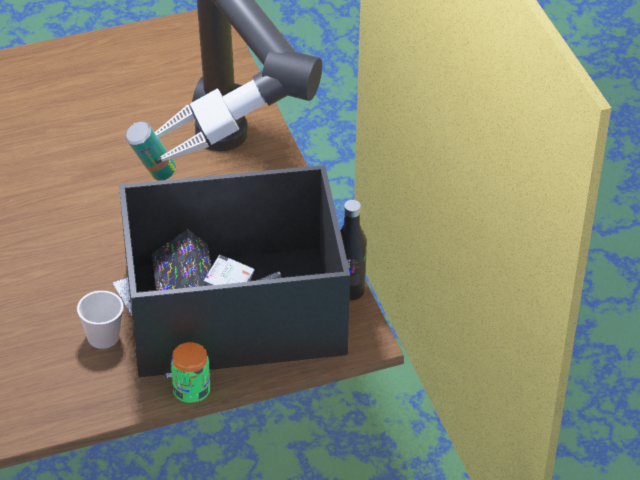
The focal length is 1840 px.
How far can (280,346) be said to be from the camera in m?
3.47

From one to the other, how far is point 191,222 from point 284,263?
21.1 centimetres

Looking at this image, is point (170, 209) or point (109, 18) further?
point (109, 18)

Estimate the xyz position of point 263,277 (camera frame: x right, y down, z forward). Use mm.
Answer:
(-112, 75, 3659)

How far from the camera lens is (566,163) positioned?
342.7 centimetres

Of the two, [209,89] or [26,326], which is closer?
[26,326]

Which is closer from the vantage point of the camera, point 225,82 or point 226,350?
point 226,350

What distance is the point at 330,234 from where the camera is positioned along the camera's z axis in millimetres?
3516

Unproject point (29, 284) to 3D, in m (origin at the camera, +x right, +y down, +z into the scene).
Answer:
(-0.575, 0.088, 3.643)

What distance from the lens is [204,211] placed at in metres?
3.60

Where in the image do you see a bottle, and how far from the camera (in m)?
[354, 248], 3.521 m

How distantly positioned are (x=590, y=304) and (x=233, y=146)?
1.38 metres

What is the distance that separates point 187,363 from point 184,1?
2629 mm

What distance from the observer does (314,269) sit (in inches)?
144.72

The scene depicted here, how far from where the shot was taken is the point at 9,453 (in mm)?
3343

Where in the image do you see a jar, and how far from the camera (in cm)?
(190, 372), 337.1 cm

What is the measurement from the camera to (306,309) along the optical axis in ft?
11.19

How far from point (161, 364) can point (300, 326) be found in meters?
0.27

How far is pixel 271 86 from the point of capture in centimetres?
353.5
